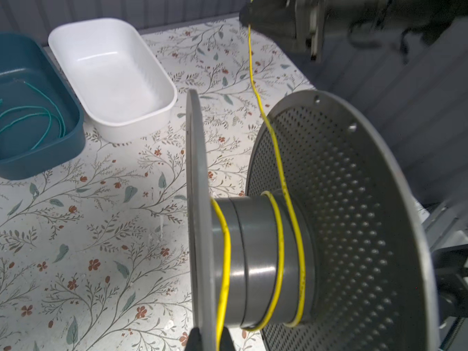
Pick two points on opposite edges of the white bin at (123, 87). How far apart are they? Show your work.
Physical span ≈ 25.0 cm
Edges: (88, 20), (147, 134)
Apparent span = √((147 − 88)² + (134 − 20)²) = 128 px
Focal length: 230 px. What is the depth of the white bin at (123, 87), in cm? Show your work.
Distance = focal length × physical span ÷ apparent span = 230 × 25.0 ÷ 128 = 44.9 cm
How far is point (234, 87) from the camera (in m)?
0.565
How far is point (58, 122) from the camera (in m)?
0.422
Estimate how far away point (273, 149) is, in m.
0.169
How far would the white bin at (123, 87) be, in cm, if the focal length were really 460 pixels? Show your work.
Distance = focal length × physical span ÷ apparent span = 460 × 25.0 ÷ 128 = 89.8 cm
